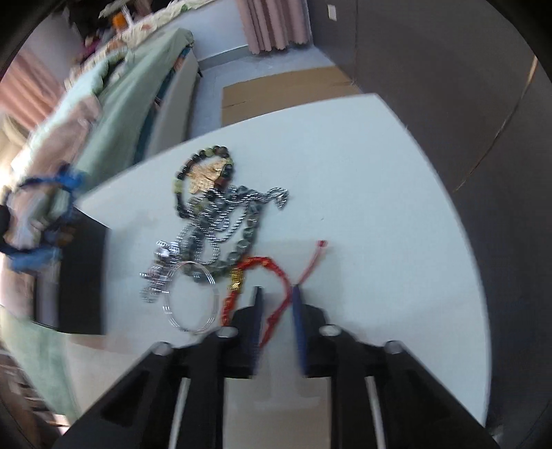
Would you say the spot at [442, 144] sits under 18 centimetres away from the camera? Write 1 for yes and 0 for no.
0
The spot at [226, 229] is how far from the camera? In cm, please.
~15.1 centimetres
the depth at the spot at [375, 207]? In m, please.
~0.135 metres
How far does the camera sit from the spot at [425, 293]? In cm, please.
~10.9 centimetres
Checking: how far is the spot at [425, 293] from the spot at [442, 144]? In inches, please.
~23.5 inches
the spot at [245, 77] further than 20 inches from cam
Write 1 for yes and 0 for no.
1
